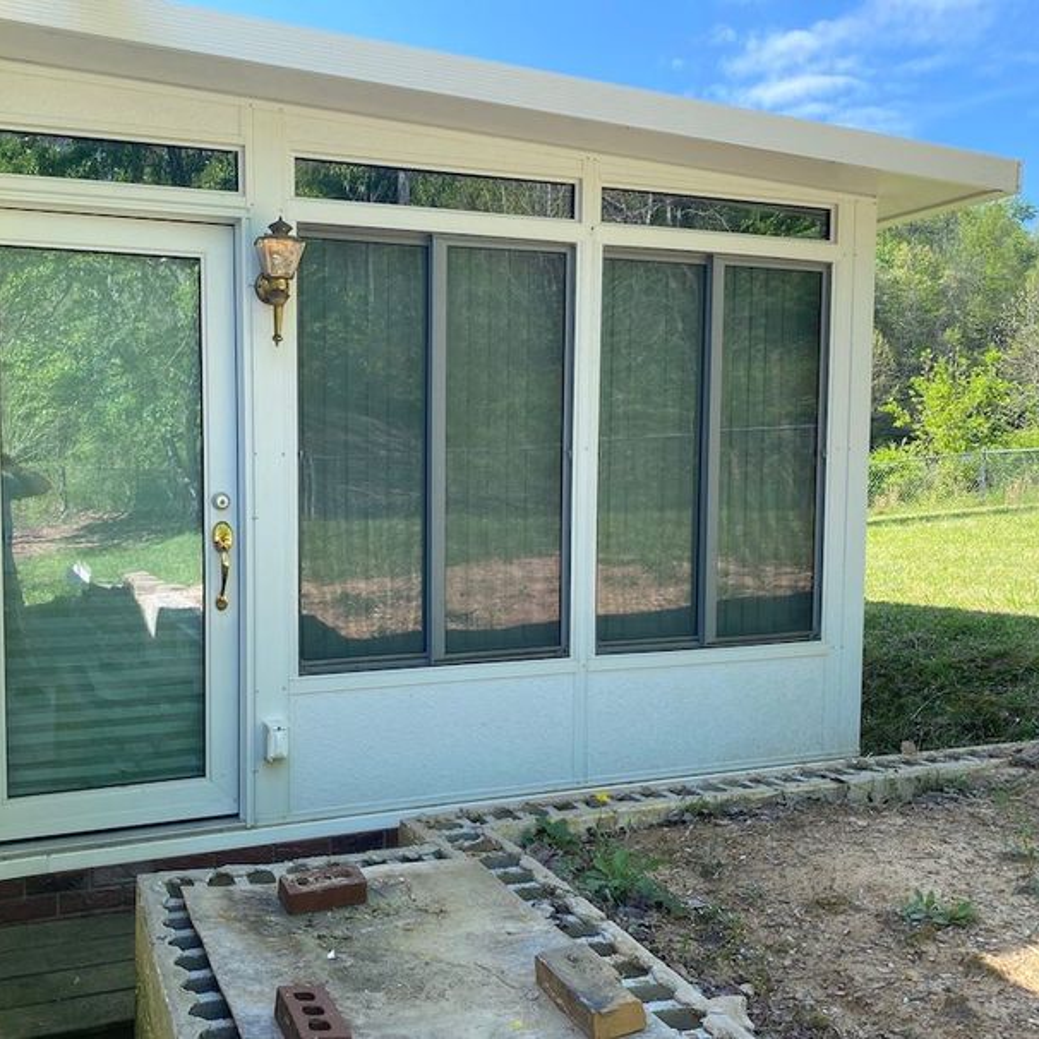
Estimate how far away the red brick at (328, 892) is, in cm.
244.7
